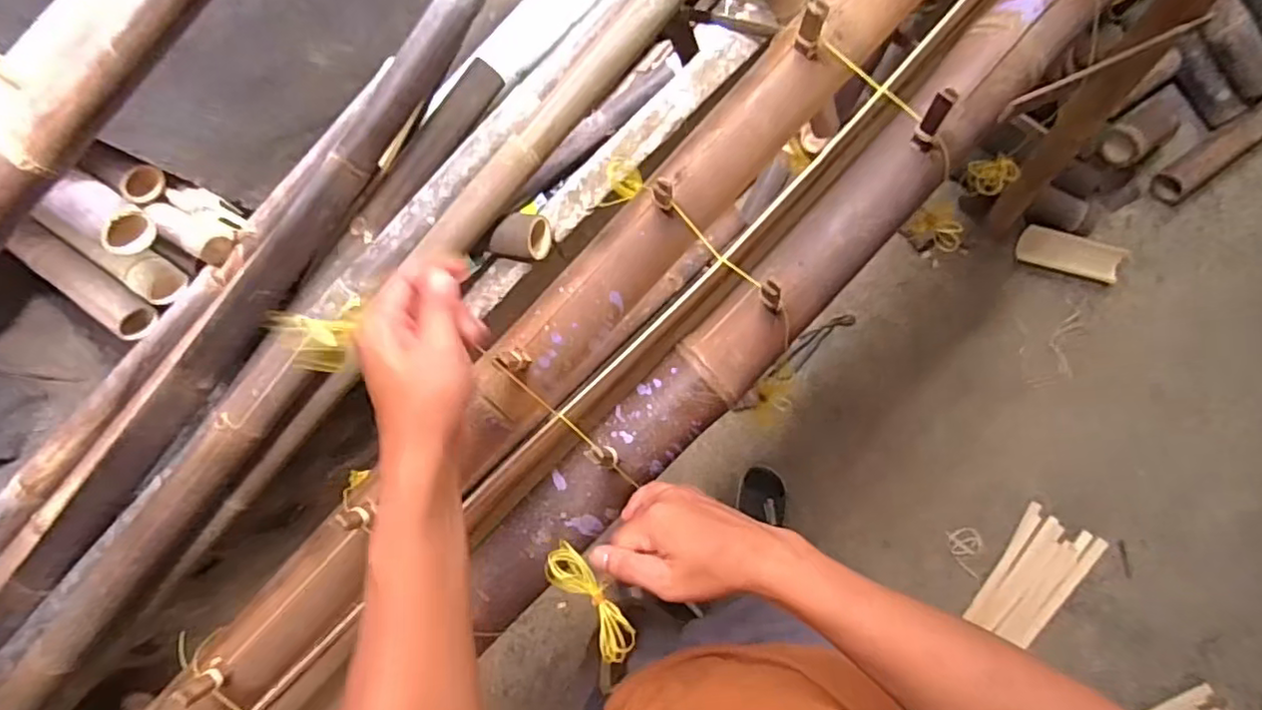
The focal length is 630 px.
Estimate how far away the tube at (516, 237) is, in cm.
112.4
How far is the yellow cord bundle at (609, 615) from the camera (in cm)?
48.9
